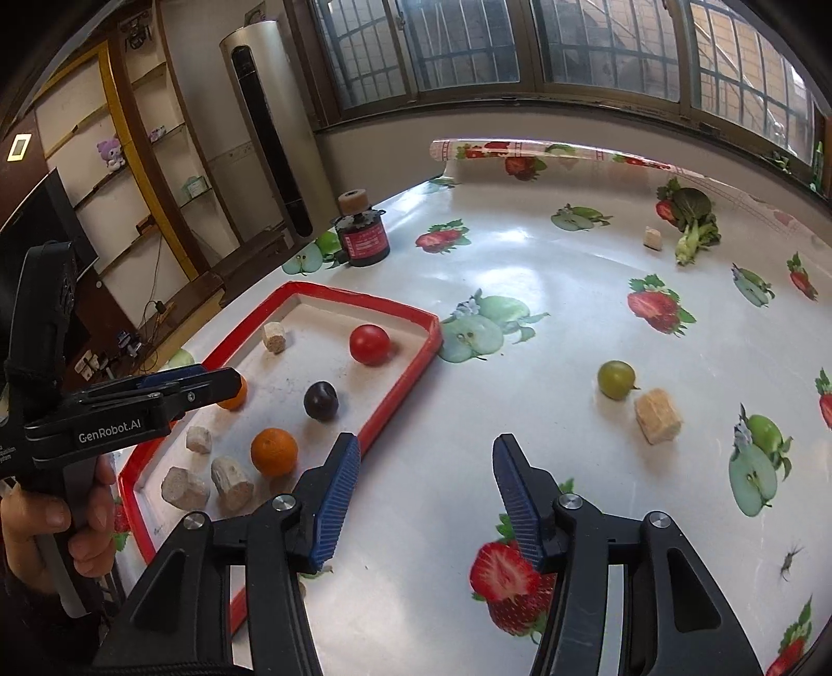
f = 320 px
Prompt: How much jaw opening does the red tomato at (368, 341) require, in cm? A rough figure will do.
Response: Width-wise, the red tomato at (368, 341) comes in at 3 cm.

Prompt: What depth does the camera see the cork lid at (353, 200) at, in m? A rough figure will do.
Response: The camera sees the cork lid at (353, 200) at a depth of 0.32 m.

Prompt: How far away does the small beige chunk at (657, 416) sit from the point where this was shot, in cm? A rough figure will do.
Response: The range from the camera to the small beige chunk at (657, 416) is 16 cm.

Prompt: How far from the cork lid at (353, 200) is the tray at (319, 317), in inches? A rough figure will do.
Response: Straight-line distance, the tray at (319, 317) to the cork lid at (353, 200): 5 in.

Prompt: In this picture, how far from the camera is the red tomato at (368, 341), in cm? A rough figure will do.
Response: From the viewpoint of this photo, the red tomato at (368, 341) is 24 cm away.

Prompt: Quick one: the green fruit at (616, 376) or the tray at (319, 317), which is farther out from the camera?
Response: From the camera's viewpoint, the farther of the tray at (319, 317) and the green fruit at (616, 376) is the tray.

